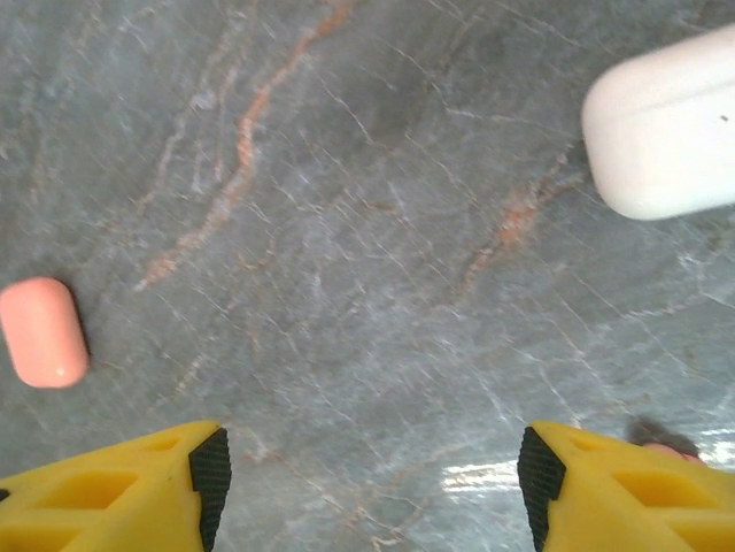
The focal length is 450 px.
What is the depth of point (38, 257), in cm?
25.1
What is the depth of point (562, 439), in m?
0.079
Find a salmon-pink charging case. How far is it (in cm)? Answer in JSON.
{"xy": [41, 330], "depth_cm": 23.0}
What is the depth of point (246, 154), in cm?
18.8
